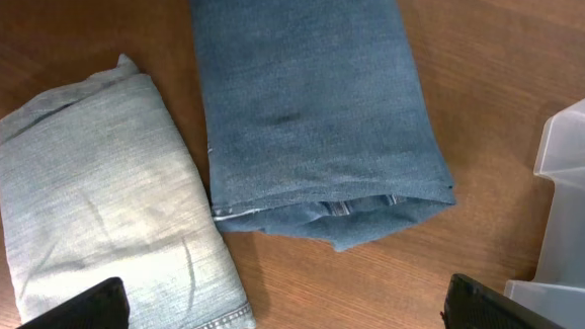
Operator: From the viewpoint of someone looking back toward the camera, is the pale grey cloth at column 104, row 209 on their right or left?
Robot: right
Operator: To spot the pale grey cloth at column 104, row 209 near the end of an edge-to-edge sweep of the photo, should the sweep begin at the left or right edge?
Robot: right
